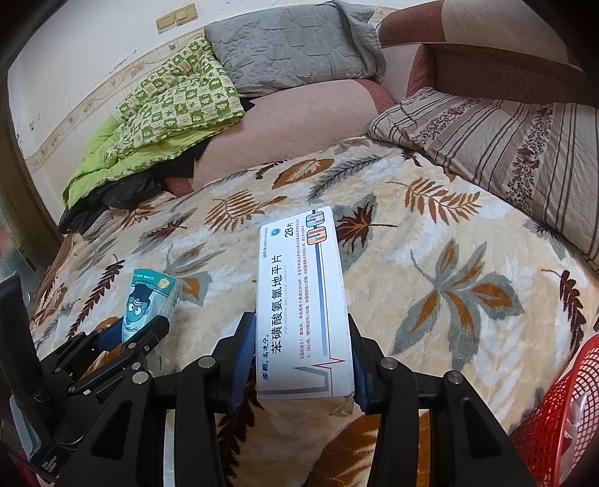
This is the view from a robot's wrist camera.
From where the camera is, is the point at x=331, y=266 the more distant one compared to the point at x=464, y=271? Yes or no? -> No
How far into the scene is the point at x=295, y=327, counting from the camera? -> 10.2 cm
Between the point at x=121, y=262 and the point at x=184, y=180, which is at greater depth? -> The point at x=184, y=180
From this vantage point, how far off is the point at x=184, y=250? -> 35.7 cm
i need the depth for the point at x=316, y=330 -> 9.9 cm
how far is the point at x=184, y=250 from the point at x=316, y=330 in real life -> 32.8 cm
